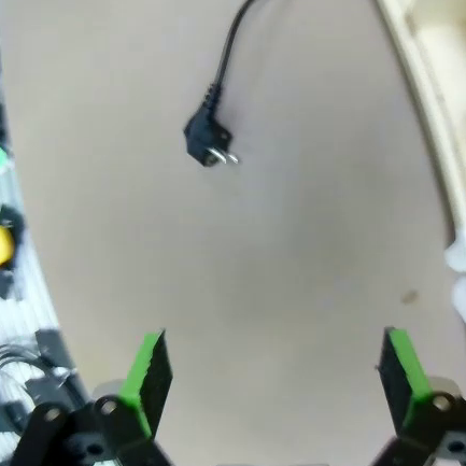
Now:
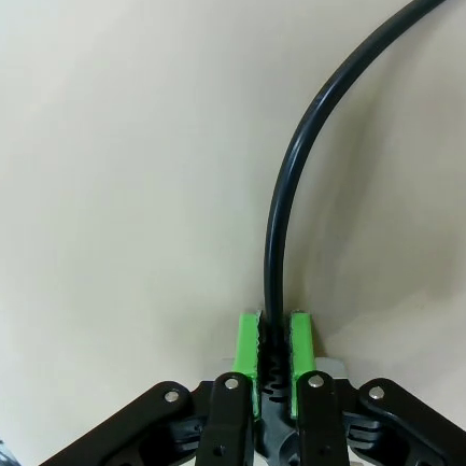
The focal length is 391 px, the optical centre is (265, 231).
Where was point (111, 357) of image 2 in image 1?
[152, 138]
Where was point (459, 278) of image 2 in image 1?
[323, 73]
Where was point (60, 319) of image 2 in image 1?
[126, 120]
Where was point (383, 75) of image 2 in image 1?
[282, 1]
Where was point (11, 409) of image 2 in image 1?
[60, 214]
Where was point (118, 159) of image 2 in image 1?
[175, 37]
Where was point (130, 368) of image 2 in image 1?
[162, 142]
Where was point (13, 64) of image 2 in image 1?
[125, 3]
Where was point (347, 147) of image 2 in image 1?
[268, 25]
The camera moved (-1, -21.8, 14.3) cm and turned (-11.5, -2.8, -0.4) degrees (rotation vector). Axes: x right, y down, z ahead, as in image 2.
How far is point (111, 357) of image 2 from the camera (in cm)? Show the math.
Match in image 1: (152, 138)
Lens distortion: too large to triangulate
Depth by eye ≈ 18.0 cm
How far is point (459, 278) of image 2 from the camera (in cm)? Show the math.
Match in image 1: (323, 73)
Lens distortion: too large to triangulate
Depth by eye ≈ 14.1 cm
